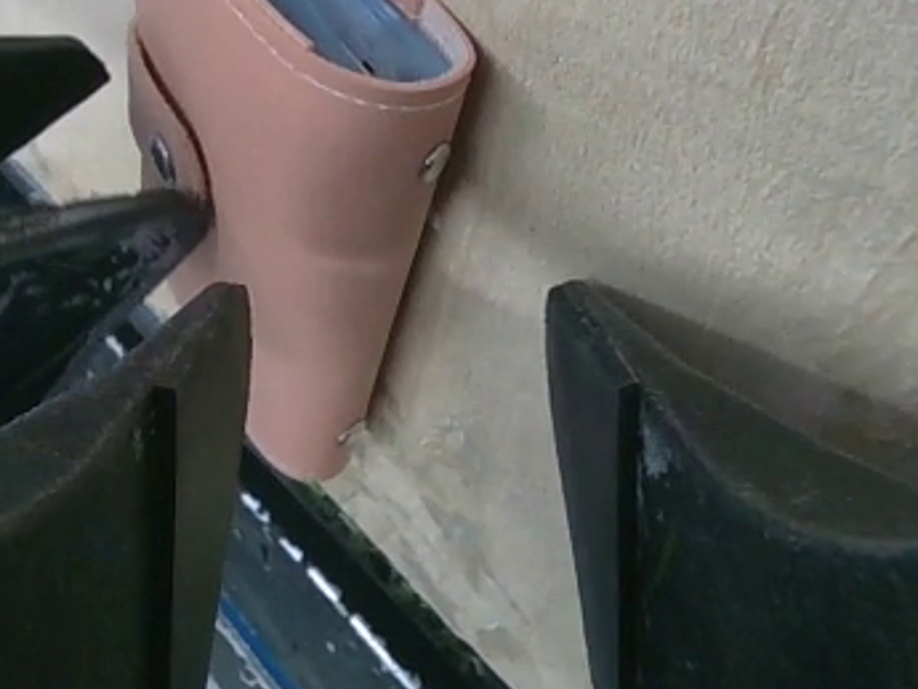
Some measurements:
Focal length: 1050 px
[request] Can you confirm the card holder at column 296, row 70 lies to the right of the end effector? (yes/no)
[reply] No
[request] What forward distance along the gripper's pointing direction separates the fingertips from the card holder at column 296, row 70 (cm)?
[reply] ~1.9 cm
